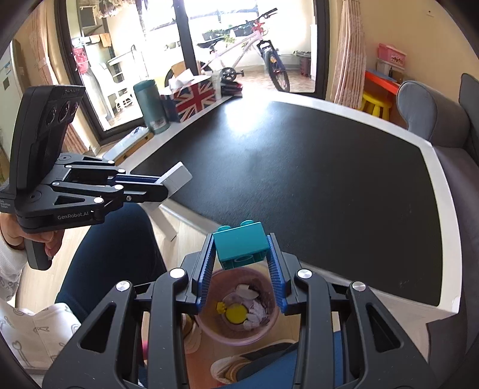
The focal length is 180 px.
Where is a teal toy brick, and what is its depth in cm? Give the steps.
Position in the image: (243, 245)
Edges: (216, 249), (266, 238)
Apparent size = sqrt((266 - 216)^2 + (249 - 238)^2) = 51 px
True size ≈ 3.1 cm
Depth = focal length * true size / apparent size = 180 * 3.1 / 51 = 10.9 cm
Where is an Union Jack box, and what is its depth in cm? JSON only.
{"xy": [195, 96], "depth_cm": 48.4}
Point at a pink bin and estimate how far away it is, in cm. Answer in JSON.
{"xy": [225, 281], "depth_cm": 49.7}
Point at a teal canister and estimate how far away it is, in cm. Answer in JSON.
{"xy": [147, 93], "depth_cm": 37.9}
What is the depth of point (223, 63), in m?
1.381
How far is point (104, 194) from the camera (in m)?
0.118
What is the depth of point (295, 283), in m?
0.076
